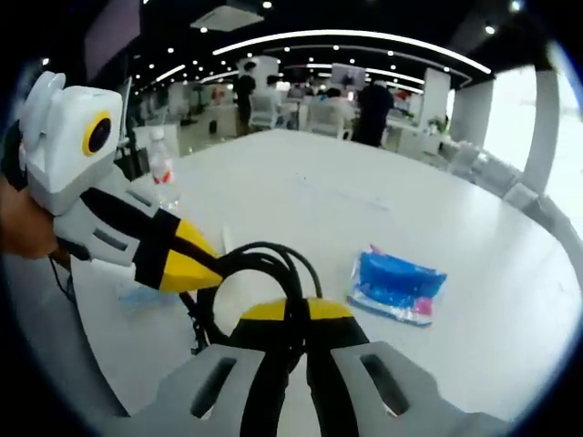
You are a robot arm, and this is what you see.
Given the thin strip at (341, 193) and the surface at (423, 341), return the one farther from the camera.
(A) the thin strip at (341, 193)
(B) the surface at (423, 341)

A

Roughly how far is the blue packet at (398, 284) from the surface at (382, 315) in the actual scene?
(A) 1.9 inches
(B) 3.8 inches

A

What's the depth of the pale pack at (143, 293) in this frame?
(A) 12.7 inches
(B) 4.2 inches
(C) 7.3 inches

C

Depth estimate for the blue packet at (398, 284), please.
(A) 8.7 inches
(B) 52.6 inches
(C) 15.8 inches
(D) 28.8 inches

A

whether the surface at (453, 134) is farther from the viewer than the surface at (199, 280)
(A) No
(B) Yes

B

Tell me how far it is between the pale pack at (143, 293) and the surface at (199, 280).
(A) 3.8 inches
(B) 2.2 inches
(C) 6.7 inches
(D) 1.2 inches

C

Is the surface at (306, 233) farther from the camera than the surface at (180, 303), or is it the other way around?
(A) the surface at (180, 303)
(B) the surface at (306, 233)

B

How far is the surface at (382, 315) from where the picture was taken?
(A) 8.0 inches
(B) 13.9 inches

A

